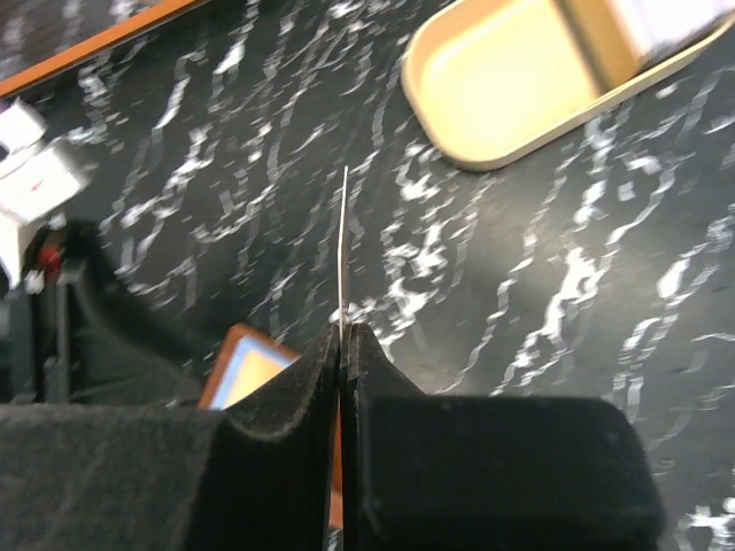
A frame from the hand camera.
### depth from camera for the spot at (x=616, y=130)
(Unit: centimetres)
The camera is 29.8 cm from the spot at (x=616, y=130).

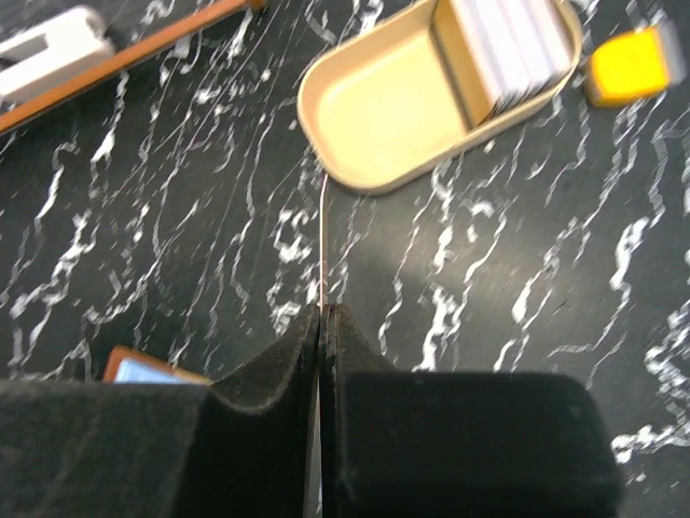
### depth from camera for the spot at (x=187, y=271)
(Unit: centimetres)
The camera is 35.4 cm from the spot at (x=187, y=271).

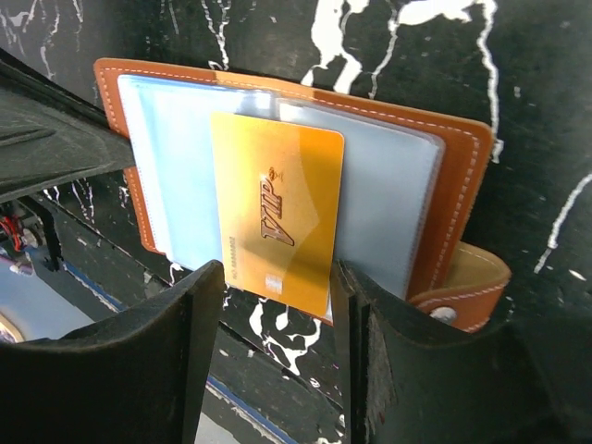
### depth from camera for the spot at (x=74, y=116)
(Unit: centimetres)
The camera is 15.6 cm from the spot at (x=74, y=116).

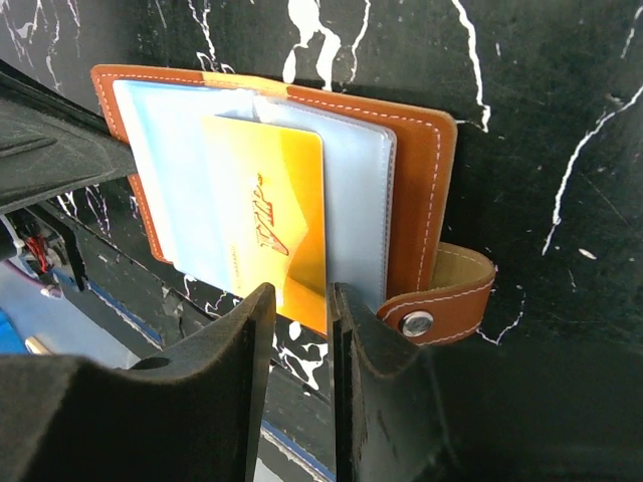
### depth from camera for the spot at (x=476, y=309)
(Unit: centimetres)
The camera is 11.0 cm from the spot at (x=476, y=309).

